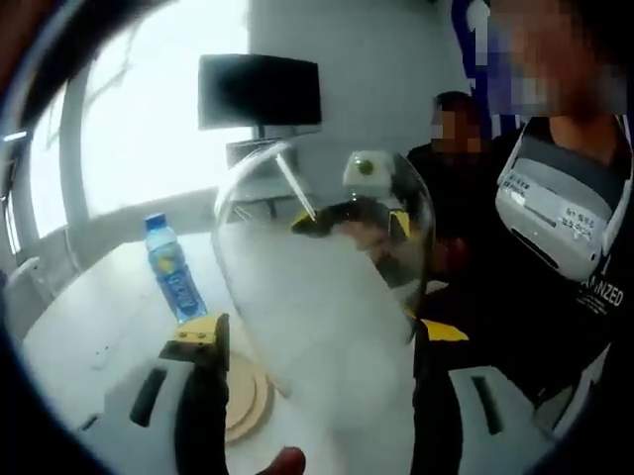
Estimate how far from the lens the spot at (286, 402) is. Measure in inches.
Around 7.5 inches.
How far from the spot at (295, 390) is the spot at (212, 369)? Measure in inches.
Just about 8.2 inches.
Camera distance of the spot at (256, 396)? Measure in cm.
It's 18.6 centimetres away.
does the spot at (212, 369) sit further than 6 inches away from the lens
No
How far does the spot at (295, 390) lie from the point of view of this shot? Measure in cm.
Roughly 20.9 centimetres from the viewpoint.
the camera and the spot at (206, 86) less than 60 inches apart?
Yes
